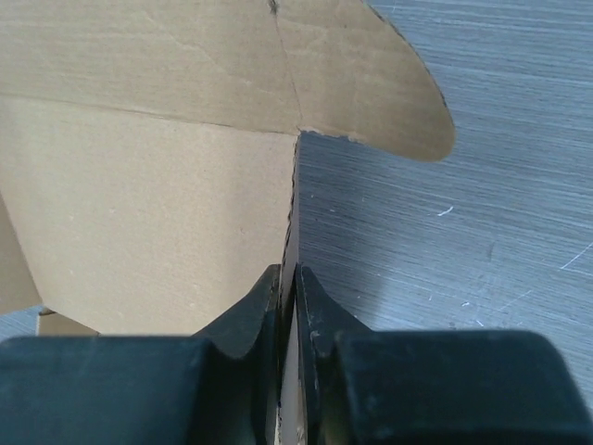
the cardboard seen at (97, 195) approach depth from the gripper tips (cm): 9.1
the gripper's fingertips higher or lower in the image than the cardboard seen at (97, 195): lower
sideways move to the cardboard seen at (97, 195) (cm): left by 12.9
